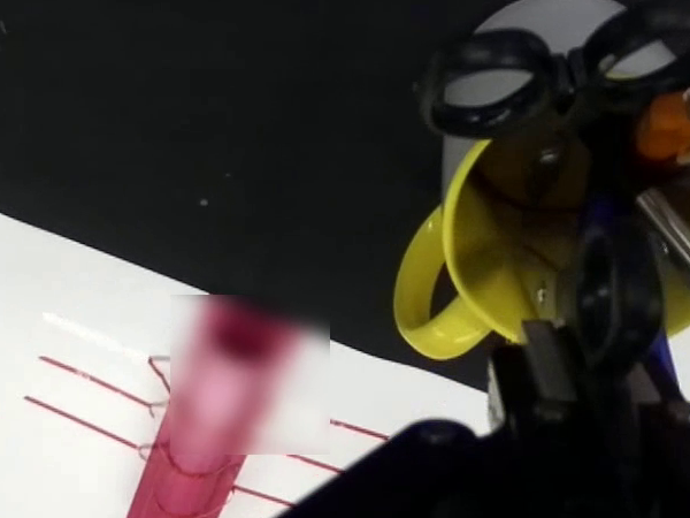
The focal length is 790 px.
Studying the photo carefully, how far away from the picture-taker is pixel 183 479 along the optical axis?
0.369 m

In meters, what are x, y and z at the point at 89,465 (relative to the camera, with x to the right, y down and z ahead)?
(-0.129, 0.105, 0.412)

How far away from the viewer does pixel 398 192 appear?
1.007 ft

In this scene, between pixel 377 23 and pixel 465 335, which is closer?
pixel 465 335

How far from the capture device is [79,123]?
31.5 cm

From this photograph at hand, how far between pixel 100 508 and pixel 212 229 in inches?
7.47

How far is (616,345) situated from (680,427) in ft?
0.055

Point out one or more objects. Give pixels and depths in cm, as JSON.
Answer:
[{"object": "pink roll", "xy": [182, 511], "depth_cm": 38.2}]

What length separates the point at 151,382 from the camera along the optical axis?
378mm

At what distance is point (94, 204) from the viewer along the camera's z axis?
33.1cm

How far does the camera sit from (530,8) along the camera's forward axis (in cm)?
25.4

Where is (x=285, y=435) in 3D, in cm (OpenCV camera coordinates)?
(-2.8, 8.6, 38.2)

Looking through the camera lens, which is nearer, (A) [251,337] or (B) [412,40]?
(B) [412,40]

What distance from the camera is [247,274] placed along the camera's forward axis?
33.5 cm

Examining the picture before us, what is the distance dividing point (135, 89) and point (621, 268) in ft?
0.735

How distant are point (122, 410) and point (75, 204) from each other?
111 millimetres

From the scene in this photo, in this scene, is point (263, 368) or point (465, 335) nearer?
point (465, 335)

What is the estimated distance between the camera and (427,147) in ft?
0.971
